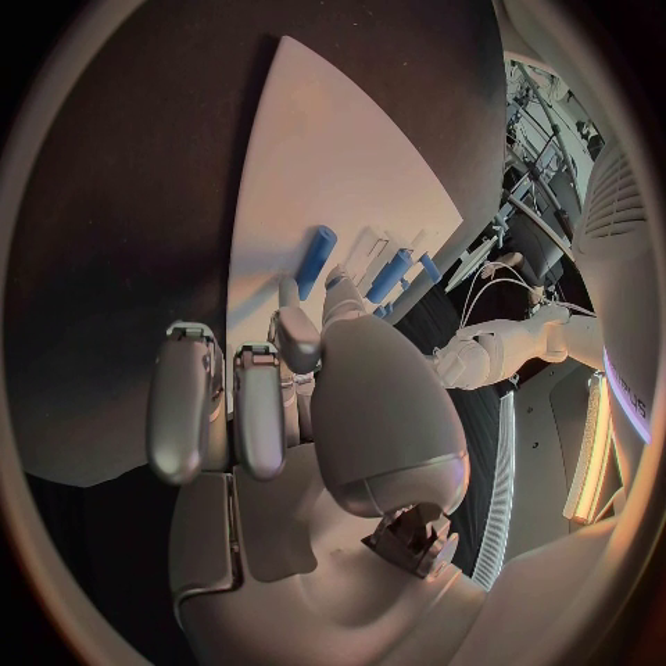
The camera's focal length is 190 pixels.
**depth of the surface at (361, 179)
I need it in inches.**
~4.2 inches

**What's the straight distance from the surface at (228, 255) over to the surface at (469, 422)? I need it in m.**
~2.284 meters

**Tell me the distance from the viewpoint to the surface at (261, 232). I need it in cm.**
~9.6 centimeters

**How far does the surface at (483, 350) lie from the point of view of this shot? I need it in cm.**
~30.3 centimeters

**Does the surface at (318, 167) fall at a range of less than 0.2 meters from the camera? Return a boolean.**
true

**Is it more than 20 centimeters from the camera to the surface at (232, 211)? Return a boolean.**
false

